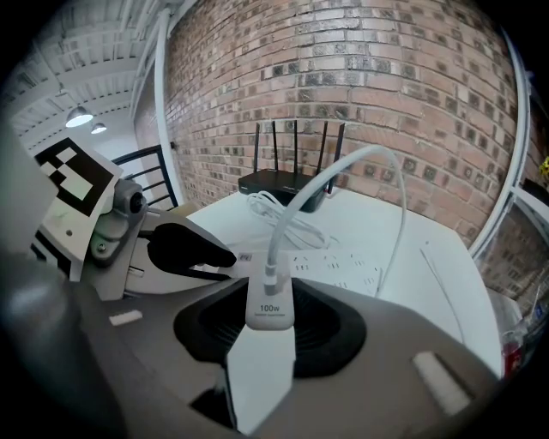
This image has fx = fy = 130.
Which of the spot at pixel 208,230 and the long white power strip near 343,267 is at the greater distance from the camera? The spot at pixel 208,230
Which of the spot at pixel 217,140 and the spot at pixel 391,183 is at the greater distance from the camera? The spot at pixel 217,140
Which of the spot at pixel 267,161 and the spot at pixel 312,197 is at the greater distance from the camera? The spot at pixel 267,161
Which of the spot at pixel 167,135 and the spot at pixel 293,259 is at the greater distance from the camera? The spot at pixel 167,135
Estimate, in the real 3D scene, the distance from the long white power strip near 343,267 to the spot at pixel 217,140. Around 35.4 inches
